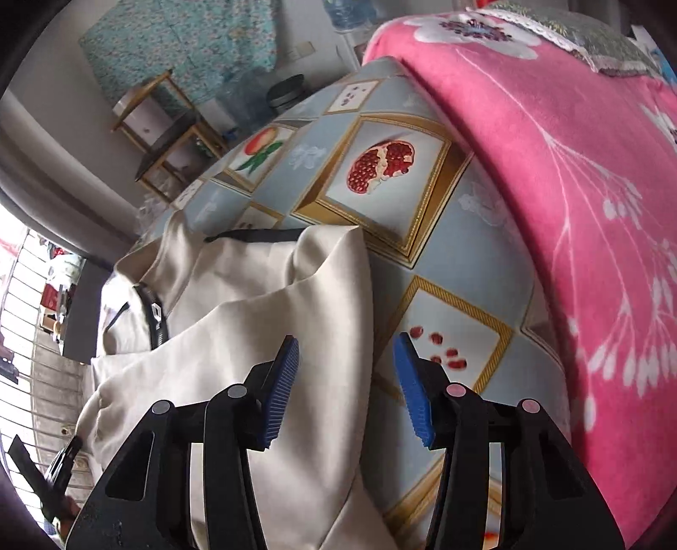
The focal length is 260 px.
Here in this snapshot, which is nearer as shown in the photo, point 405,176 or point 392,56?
point 405,176

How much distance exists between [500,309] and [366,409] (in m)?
0.095

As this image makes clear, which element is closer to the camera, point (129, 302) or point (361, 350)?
point (361, 350)

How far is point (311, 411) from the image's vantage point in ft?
0.465

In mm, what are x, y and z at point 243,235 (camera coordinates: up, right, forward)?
(41, -102, 242)

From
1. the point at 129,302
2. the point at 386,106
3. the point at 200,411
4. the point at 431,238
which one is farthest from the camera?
the point at 129,302

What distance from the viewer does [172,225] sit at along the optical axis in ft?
0.761

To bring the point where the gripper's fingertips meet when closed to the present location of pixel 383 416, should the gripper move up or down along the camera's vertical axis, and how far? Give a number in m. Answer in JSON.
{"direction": "down", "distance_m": 0.045}

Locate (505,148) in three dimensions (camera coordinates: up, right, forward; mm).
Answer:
(106, 131, 165)

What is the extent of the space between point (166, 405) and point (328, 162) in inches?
9.48

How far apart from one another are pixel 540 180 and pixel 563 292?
8.3 centimetres

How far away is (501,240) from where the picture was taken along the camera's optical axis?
146 mm

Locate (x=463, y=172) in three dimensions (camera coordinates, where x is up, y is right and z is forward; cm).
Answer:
(7.9, 9.0, 17.2)

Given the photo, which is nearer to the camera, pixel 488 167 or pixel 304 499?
pixel 304 499

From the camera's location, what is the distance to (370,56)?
0.349 m

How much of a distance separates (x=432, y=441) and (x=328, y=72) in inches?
71.29

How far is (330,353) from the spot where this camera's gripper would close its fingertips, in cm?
2.4

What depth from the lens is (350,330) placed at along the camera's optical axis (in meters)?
0.149

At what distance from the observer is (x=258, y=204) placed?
27.0 centimetres

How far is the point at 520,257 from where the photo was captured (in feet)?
0.466

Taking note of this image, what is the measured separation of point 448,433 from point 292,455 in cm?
11.2

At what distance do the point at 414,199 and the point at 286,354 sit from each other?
13.6cm

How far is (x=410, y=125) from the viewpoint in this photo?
0.674ft

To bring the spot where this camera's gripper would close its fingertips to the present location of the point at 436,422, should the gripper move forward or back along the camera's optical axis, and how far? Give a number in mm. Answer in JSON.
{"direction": "back", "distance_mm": 63}

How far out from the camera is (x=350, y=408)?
5.13 inches

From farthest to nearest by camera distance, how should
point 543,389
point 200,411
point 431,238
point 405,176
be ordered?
1. point 405,176
2. point 431,238
3. point 543,389
4. point 200,411

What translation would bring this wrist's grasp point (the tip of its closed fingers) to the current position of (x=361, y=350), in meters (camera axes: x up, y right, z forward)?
(-0.005, 0.008, 0.015)
